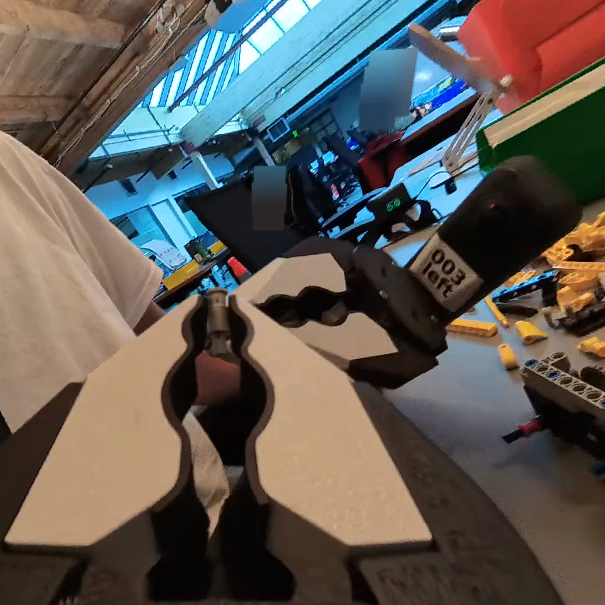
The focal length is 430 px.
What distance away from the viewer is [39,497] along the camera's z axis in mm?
60

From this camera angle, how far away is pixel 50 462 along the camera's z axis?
67 mm

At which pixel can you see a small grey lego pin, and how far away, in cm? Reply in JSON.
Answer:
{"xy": [217, 327], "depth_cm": 13.5}

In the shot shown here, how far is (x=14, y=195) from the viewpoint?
320mm

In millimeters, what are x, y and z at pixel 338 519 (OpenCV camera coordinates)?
(5, 34, 66)

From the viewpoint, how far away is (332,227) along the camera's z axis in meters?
1.58

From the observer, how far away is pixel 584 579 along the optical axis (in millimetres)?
176

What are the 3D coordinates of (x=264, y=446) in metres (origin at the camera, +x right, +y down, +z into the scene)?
(-0.008, 0.027, 0.077)

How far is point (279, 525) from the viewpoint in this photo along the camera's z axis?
6.6cm

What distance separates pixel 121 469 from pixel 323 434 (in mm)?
38

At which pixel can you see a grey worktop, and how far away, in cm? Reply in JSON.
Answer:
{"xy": [486, 470], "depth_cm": 24.6}

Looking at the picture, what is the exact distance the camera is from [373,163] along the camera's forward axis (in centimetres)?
325.9

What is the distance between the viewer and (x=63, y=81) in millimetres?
4712
